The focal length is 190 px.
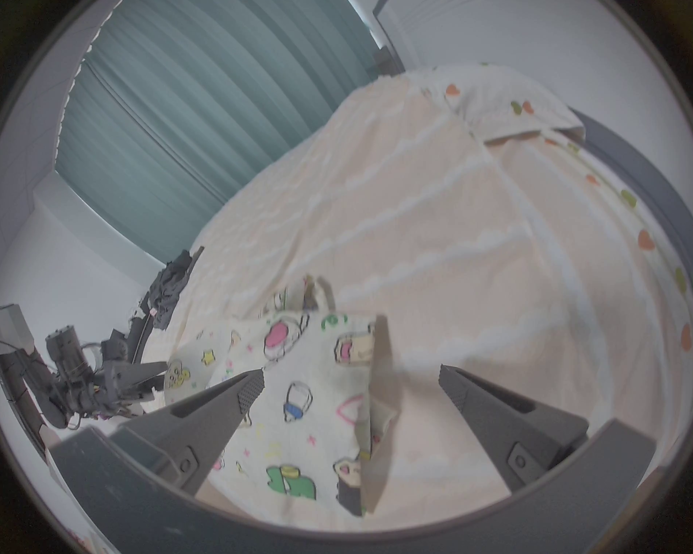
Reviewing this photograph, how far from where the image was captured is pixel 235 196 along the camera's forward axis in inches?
48.86

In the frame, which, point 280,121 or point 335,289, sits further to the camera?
point 280,121

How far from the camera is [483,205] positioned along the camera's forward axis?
0.14 metres

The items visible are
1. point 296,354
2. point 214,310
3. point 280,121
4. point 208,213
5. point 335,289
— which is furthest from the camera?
point 208,213

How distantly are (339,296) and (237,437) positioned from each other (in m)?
0.18

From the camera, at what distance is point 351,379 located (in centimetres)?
11.9

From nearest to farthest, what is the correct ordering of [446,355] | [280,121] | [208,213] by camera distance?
[446,355] < [280,121] < [208,213]

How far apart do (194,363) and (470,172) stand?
0.41 meters

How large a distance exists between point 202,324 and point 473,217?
0.54 m

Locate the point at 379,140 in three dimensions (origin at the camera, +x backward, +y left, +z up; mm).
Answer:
(-227, -46, 190)

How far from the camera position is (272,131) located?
3.809 ft

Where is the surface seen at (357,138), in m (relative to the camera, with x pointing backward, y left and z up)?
(-0.251, -0.017, 0.212)

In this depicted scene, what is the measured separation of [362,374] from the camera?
0.12m

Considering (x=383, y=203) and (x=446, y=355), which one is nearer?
(x=446, y=355)

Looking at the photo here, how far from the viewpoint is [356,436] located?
0.333 ft

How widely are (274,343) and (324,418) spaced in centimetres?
7.9

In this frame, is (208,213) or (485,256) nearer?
(485,256)

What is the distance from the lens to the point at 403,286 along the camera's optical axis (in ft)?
0.54

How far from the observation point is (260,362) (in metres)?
0.16

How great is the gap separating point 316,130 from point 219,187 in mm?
1012

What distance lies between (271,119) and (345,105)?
102.9cm

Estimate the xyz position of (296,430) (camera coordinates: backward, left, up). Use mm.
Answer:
(-114, 37, -114)

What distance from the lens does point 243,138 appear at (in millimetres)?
1158
